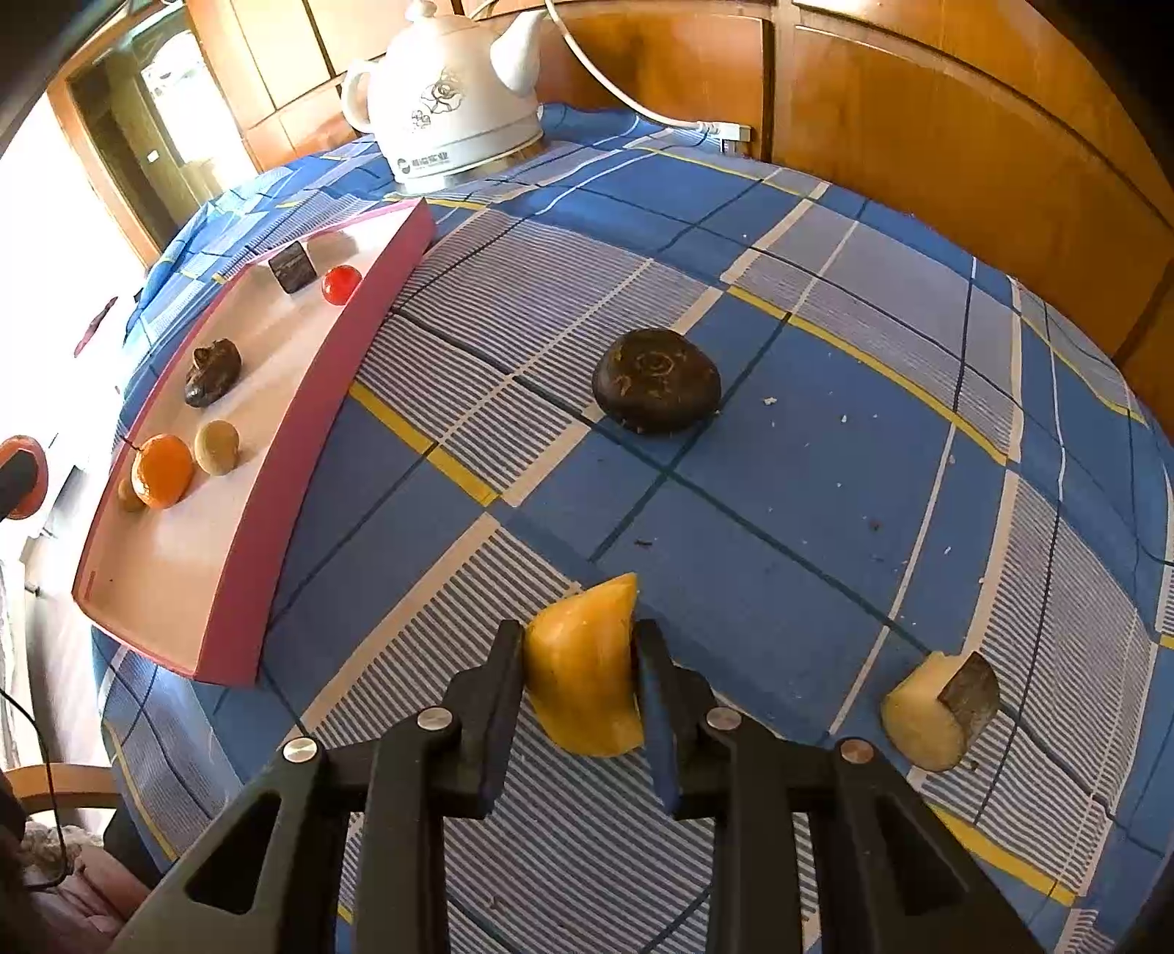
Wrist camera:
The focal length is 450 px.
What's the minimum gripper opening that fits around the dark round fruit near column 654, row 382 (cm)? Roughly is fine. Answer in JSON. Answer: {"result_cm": 4}
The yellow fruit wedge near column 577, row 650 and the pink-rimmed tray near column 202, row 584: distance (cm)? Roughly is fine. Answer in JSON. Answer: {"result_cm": 18}
